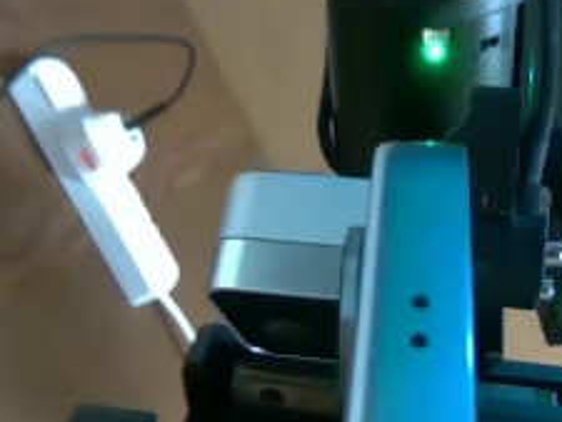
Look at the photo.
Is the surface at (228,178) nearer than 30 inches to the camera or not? No.
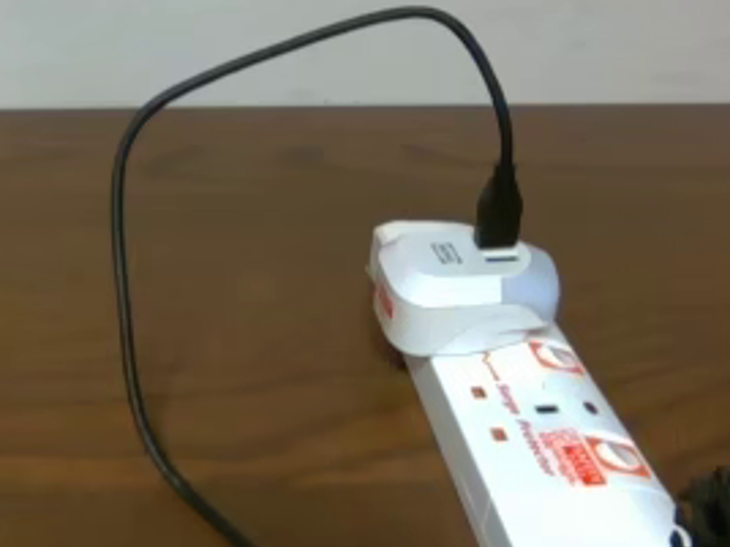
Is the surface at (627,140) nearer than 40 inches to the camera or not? Yes.
